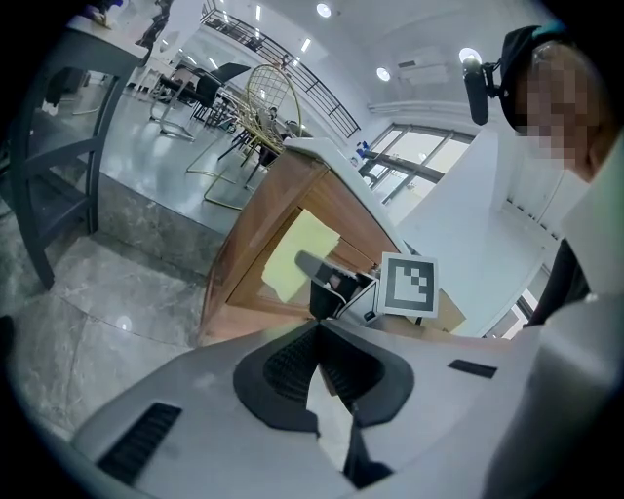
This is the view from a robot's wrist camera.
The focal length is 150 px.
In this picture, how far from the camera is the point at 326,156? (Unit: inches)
6.8 in
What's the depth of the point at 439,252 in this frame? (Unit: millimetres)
2093 mm
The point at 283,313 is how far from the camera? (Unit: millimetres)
400 mm
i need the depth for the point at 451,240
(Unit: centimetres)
198.9 cm
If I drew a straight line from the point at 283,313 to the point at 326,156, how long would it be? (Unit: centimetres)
39.5 cm
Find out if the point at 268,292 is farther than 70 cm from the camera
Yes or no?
no
